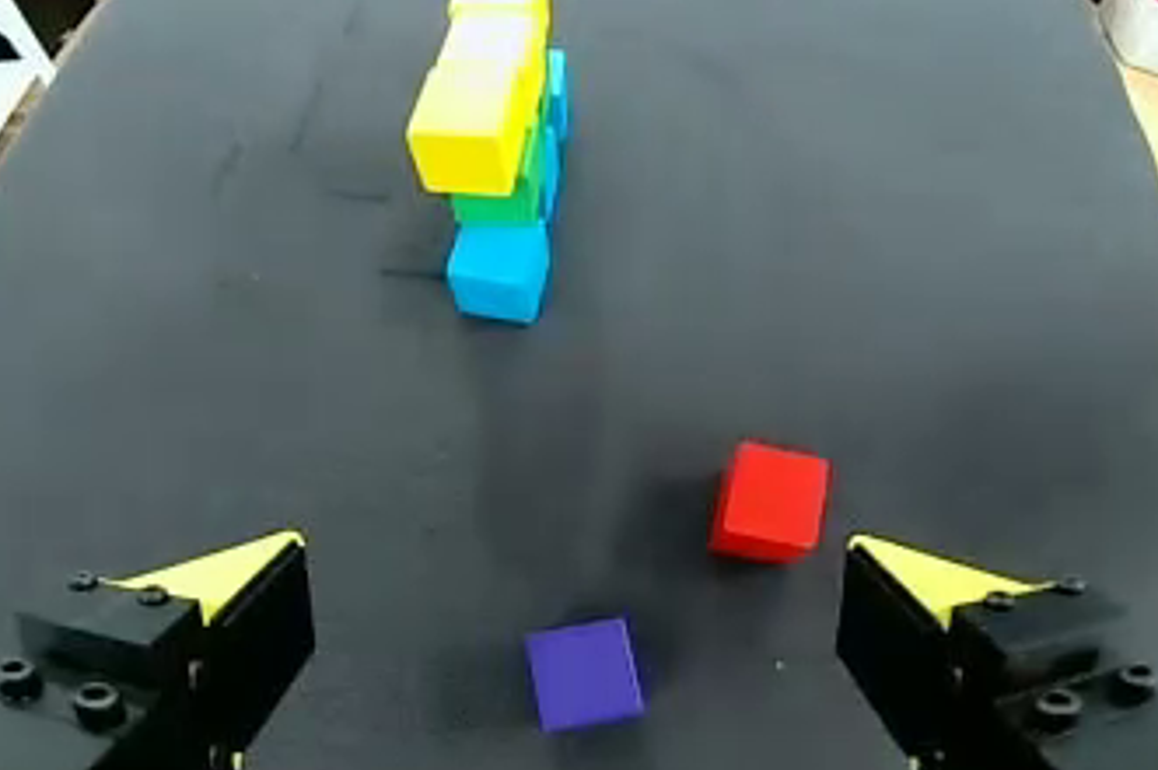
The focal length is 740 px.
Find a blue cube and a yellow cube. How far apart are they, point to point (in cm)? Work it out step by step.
Blue cube: at (495, 271), depth ≈ 26.4 cm
Yellow cube: at (463, 131), depth ≈ 21.9 cm
Difference across the image ≈ 4.2 cm
Depth difference = 26.4 − 21.9 = 4.5 cm
Distance = √(difference across the image² + depth difference²) = √(4.2² + 4.5²) = 6.2 cm
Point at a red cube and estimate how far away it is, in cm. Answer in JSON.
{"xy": [774, 488], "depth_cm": 21.8}
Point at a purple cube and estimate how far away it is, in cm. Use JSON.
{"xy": [582, 663], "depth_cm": 19.3}
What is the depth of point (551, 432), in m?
0.262
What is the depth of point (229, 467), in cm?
25.7
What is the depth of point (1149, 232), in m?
0.297
